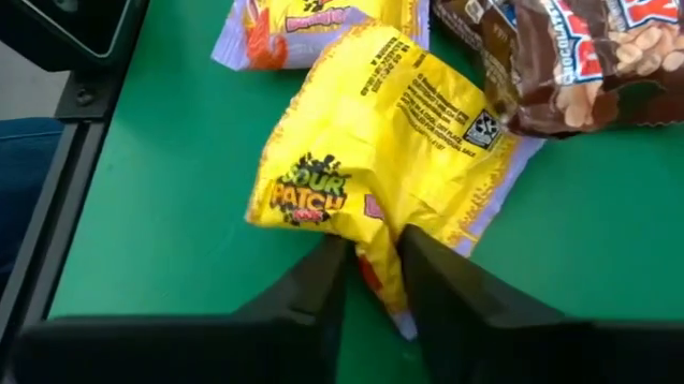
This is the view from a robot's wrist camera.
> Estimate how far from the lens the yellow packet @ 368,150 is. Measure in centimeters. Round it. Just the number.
9
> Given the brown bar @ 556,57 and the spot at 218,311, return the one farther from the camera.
spot at 218,311
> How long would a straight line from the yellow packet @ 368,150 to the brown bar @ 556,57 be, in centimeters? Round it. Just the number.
5
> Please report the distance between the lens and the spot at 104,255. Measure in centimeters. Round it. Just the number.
12
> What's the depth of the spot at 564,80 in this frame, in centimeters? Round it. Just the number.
8
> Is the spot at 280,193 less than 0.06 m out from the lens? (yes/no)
no
